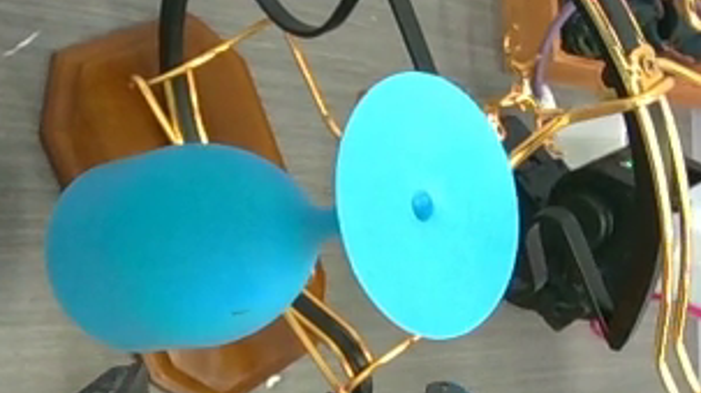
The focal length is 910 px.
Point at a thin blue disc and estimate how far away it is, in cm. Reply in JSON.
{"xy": [424, 186], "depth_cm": 25.3}
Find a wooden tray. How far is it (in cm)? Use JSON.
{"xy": [96, 116], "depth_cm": 47.0}
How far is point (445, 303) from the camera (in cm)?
25.3
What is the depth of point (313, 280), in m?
0.571
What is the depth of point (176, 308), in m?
0.309
